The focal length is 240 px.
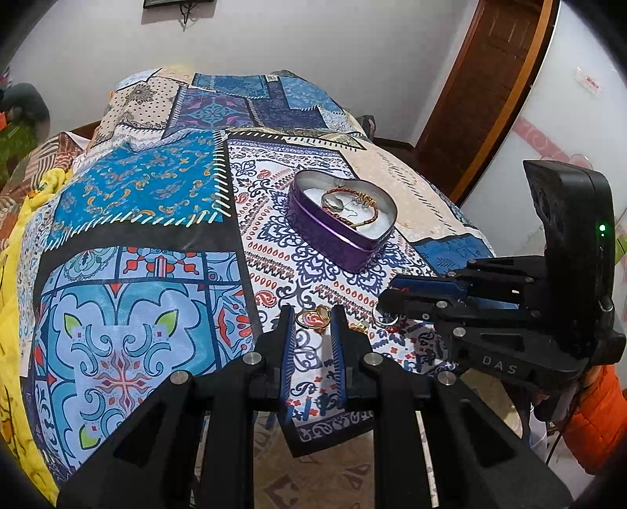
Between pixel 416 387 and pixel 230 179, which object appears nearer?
pixel 416 387

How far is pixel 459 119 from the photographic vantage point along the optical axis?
56.80 inches

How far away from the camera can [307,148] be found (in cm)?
32.1

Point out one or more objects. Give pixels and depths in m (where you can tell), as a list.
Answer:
- gold ring [313,314]
- small silver ring [386,319]
- bedspread [137,204]: 0.170 m
- wooden door [493,78]
- patterned floor [313,473]
- purple heart-shaped tin [345,241]: 0.172 m

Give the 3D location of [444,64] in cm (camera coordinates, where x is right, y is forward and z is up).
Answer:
(111.2, 135.7, 160.9)

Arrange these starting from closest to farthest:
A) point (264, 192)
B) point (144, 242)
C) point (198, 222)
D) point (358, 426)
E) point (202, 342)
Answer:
point (358, 426), point (202, 342), point (144, 242), point (198, 222), point (264, 192)

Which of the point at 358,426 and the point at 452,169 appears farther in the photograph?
the point at 452,169

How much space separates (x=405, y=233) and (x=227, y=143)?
23.6 centimetres

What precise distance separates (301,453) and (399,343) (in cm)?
9.9

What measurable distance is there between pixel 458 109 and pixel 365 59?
85.1 centimetres

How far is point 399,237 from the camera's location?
9.44 inches

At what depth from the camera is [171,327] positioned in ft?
0.405

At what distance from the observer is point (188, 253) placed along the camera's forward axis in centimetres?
16.1

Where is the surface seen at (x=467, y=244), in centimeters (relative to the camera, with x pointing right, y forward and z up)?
(20.0, 26.9, 0.9)

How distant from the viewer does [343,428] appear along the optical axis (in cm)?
10.1

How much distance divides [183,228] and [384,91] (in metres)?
1.928

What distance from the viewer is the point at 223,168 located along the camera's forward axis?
0.760 feet

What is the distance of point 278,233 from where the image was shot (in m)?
0.194
